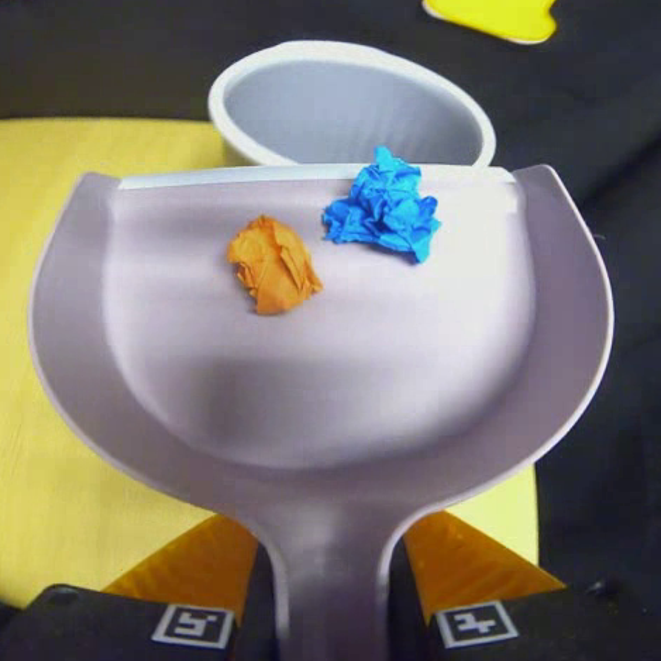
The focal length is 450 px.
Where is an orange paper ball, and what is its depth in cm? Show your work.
Pixel: (274, 264)
Edge pixels: (240, 281), (305, 247)
Apparent span = √((305 − 240)² + (281 − 247)²) = 73 px
Physical span ≈ 3.0 cm
Depth = focal length × physical span ÷ apparent span = 450 × 3.0 ÷ 73 = 18.5 cm
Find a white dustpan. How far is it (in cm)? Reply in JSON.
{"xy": [326, 374], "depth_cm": 16.7}
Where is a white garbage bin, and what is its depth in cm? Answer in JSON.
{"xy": [347, 106], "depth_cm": 42.4}
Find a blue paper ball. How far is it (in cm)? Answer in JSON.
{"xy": [385, 207], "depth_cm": 17.6}
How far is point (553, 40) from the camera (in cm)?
38.7
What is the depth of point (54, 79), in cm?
48.1
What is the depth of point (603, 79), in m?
0.428
